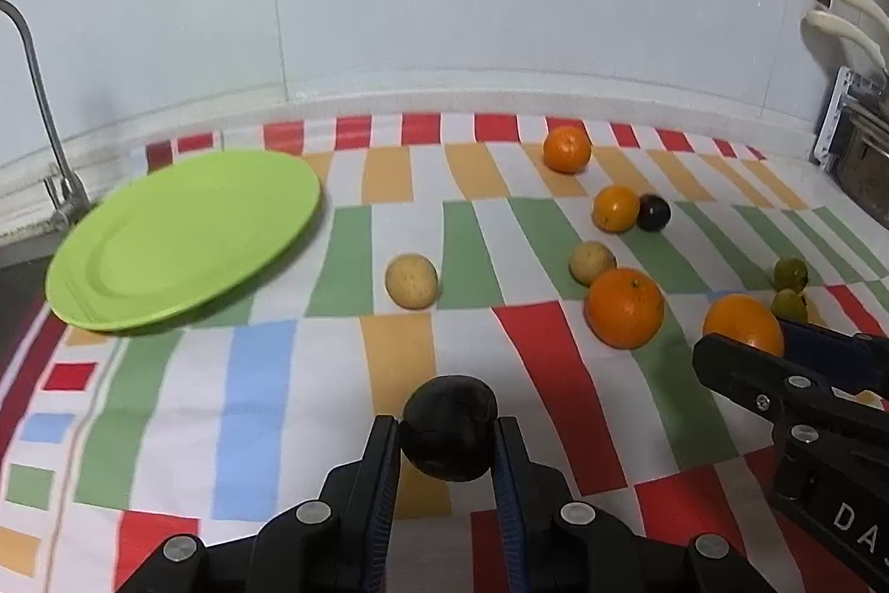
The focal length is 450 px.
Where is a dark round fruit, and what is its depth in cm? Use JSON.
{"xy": [449, 429], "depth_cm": 11.1}
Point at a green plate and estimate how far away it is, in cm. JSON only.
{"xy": [182, 239], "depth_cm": 27.7}
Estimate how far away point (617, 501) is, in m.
0.157
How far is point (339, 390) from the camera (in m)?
0.197
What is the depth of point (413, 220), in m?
0.298
